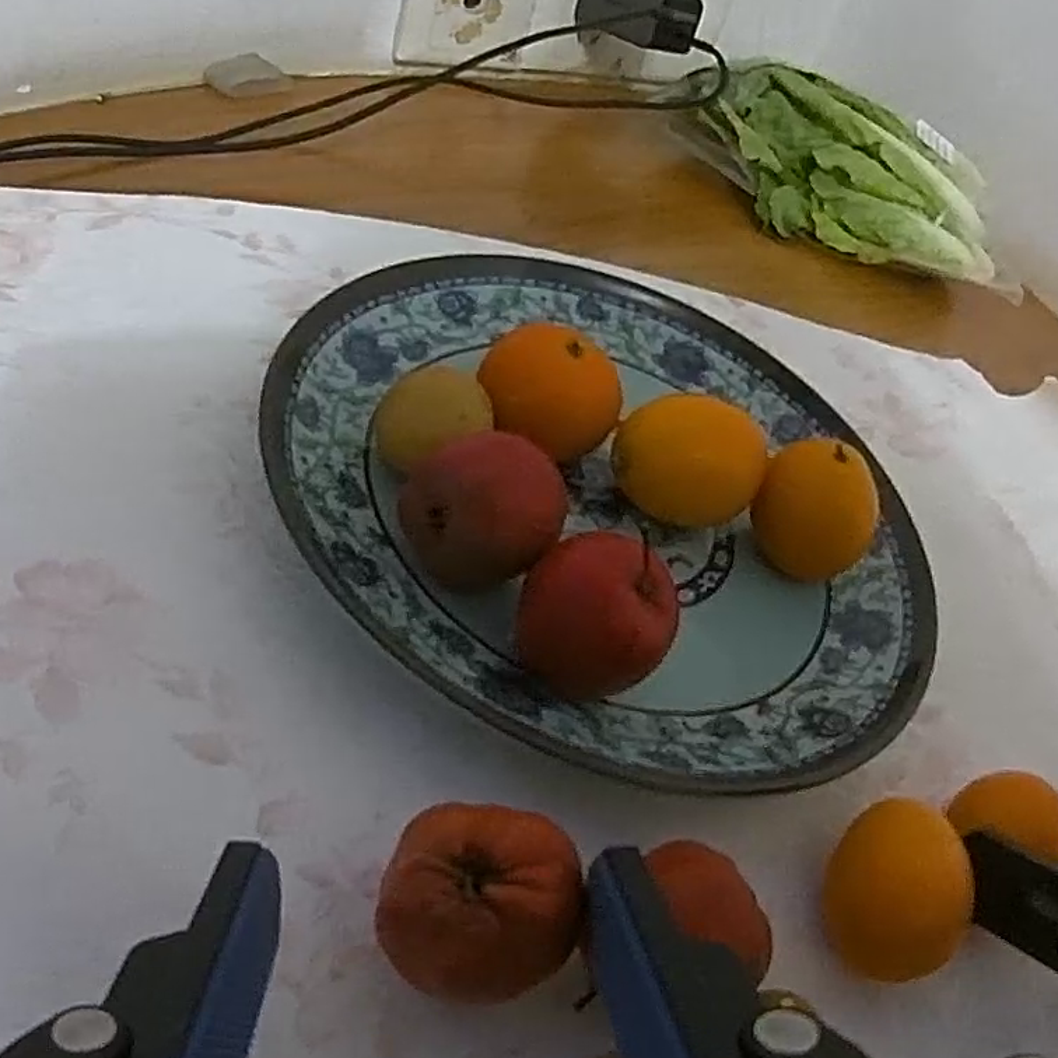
Looking at a transparency of this image from the side where it reads correctly, is the blue-patterned plate at (783,685) to the left or right?

Right

Which image half, right or left, should the arm drop a lid in so it is on the other side from the part of the blue-patterned plate at (783,685)?

Left

Which of the plugged-in charger at (619,3) or the yellow fruit at (689,451) could a straight wire from the camera reach only using the longer length?

The plugged-in charger

